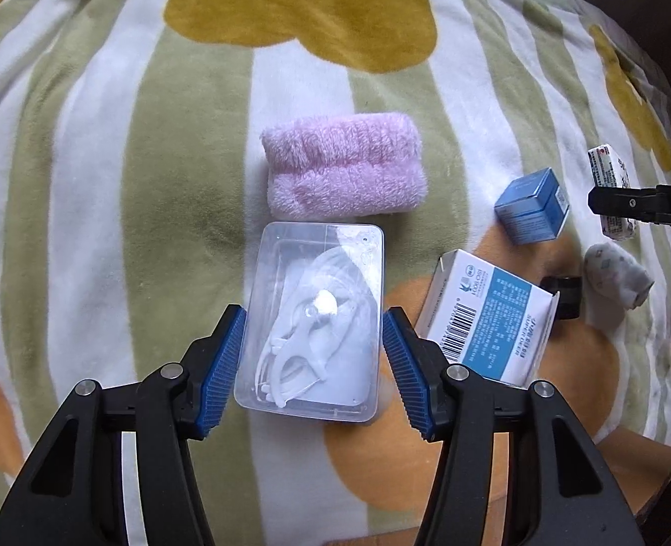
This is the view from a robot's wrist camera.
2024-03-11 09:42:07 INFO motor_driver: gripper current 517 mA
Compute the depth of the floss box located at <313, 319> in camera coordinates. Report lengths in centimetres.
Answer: The estimated depth of the floss box located at <313, 319> from the camera is 11.5 centimeters.
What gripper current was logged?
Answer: 517 mA
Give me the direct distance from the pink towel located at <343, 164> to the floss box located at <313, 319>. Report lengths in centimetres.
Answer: As the crow flies, the pink towel located at <343, 164> to the floss box located at <313, 319> is 7.3 centimeters.
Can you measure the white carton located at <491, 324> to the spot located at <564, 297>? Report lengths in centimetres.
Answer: The estimated distance from the spot located at <564, 297> to the white carton located at <491, 324> is 7.7 centimeters.
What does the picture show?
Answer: A black gripper reaches towards a few small boxes and soft items laid out on a striped, flower-patterned blanket.
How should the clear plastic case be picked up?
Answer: Grip it gently by its two long sides and keep it level so the lid stays shut.
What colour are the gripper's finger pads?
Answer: Blue
